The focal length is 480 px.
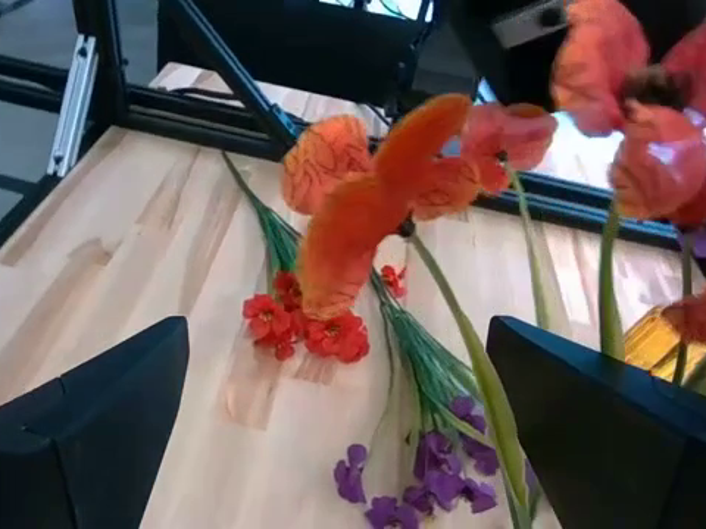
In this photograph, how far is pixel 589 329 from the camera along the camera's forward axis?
493 millimetres

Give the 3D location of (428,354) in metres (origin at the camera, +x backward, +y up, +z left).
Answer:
(-0.403, -0.074, -0.061)

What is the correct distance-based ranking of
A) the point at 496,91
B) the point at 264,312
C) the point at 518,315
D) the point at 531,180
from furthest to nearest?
1. the point at 531,180
2. the point at 518,315
3. the point at 264,312
4. the point at 496,91

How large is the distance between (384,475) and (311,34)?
119.1 centimetres

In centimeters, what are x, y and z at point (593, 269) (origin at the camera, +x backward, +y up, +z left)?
(-56.0, -0.6, -26.6)

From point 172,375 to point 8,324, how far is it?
1.171 ft

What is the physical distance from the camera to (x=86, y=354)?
35.4 cm

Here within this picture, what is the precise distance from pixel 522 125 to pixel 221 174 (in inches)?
17.53

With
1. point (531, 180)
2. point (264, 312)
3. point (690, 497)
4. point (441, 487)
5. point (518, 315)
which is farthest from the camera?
point (531, 180)

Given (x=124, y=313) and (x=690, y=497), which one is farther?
(x=124, y=313)

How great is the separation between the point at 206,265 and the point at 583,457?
402 mm

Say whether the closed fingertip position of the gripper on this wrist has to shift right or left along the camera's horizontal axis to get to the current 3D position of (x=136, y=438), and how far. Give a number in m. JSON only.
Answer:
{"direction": "left", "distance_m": 0.035}

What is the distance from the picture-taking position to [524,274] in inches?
20.89

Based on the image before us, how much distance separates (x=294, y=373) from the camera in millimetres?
387

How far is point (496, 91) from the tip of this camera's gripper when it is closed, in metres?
0.09

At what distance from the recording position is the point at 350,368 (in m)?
0.40

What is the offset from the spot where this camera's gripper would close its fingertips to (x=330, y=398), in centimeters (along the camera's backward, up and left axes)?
(-26.9, -8.9, 1.8)

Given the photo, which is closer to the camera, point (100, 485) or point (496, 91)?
point (100, 485)

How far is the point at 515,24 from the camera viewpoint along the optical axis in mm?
134

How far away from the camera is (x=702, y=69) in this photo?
0.11 meters

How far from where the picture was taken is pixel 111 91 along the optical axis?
1.724 ft

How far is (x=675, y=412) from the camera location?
7.0 cm

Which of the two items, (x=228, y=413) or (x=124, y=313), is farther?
(x=124, y=313)

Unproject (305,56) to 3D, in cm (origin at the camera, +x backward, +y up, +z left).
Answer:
(-127.7, 56.1, 13.1)

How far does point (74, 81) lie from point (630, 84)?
1.767 ft

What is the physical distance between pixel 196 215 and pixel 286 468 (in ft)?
0.90

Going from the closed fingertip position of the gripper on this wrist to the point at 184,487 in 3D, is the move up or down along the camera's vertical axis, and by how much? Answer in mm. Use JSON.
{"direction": "down", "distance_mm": 131}
